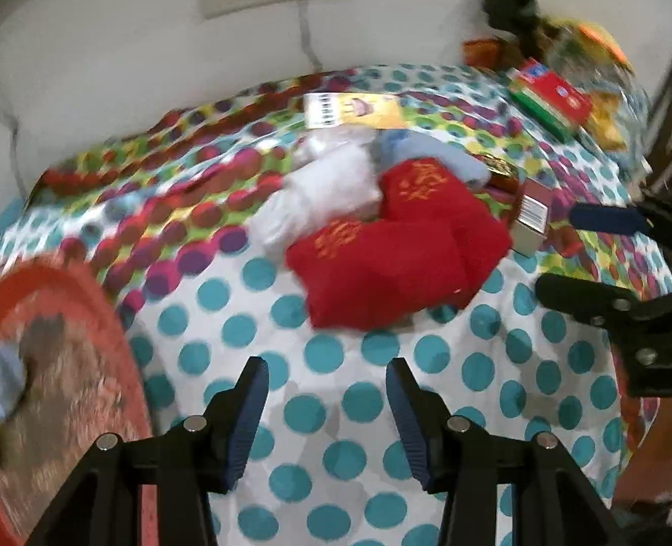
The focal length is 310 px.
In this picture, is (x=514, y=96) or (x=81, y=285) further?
(x=514, y=96)

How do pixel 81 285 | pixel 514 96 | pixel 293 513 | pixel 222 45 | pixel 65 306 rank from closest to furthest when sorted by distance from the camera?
1. pixel 293 513
2. pixel 81 285
3. pixel 65 306
4. pixel 222 45
5. pixel 514 96

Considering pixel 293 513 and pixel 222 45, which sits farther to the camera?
pixel 222 45

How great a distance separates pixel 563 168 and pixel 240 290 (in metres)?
0.364

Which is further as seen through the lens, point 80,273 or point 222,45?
point 222,45

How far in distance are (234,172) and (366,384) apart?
0.200m

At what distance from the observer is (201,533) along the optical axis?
39mm

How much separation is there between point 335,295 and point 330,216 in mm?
47

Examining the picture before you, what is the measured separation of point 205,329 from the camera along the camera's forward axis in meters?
0.188

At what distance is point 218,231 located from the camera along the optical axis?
0.737 ft

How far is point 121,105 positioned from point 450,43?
0.448 metres

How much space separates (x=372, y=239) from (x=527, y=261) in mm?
146

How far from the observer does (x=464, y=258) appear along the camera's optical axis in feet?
0.544

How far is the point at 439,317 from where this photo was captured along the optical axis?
0.193 m

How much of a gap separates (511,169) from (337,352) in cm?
21.8

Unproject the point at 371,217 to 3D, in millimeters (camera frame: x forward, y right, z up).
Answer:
(194, 23, 36)

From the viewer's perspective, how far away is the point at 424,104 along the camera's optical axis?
310mm

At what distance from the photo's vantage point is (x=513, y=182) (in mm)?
235

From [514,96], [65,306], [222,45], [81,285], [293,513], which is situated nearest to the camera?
[293,513]

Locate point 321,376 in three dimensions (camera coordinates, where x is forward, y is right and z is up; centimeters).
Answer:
(17.5, -0.9, -6.1)

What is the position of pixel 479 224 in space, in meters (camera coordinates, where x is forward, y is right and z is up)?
(0.172, 0.087, 0.030)

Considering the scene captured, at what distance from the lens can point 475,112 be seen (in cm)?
31.0

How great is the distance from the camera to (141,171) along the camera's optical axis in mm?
263
